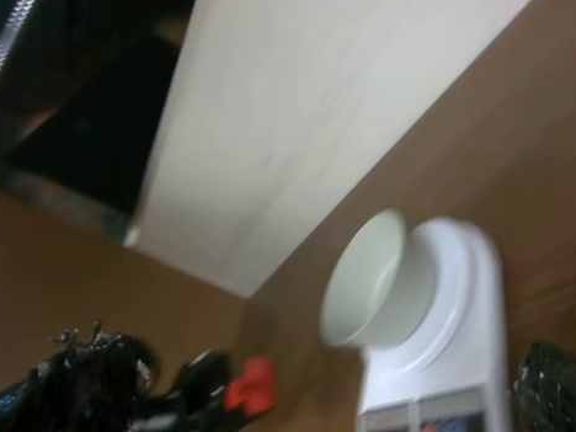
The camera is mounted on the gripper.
Prompt: What direction, left or right, puts the gripper in line with the white bowl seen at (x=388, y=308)? Format: JSON
Response: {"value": "right"}

Prompt: How far forward along the tool axis does the scale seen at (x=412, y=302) sit relative to the gripper's fingertips, in inches? Format: JSON
Response: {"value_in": 6.7}

Prompt: To get my fingers lined up with the scale, which way and how far do I move sideways, in inches? Format: JSON Positive means left.
Response: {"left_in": -2.3}

Prompt: How deep is the white bowl relative to the fingertips, in the gripper's pointing direction, in inches? Format: JSON
Response: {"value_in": 6.3}

